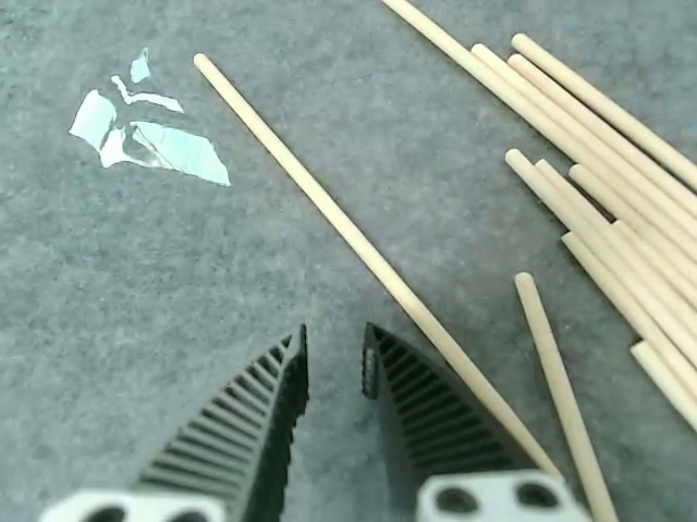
How long would a straight line from the lone chopstick seen at (359, 245) to the spot at pixel (643, 127) be (cm)?
10.7 centimeters.
How far is the spot at pixel (579, 137) from me, looking through this camera (cm)?
17.3 centimeters.
What depth would a depth sensor at the camera report for the lone chopstick seen at (359, 245) (cm)?
16.8 centimeters.
What is the depth separation between the spot at pixel (176, 415) and the spot at pixel (99, 137), the farther of the two (cm)?
3.3 centimeters.
What's the z-distance of the spot at pixel (95, 128) from the camera (cm)?
19.1 centimeters.
Would you say the spot at pixel (81, 145) lies more than 41 centimeters from where the camera is? Return a boolean.
False
Please give distance of the spot at pixel (95, 128) from the spot at pixel (579, 137). Give it in cm.
18.0 centimeters.
What's the camera's distance to the spot at pixel (643, 127) (cm)?
17.2 centimeters.
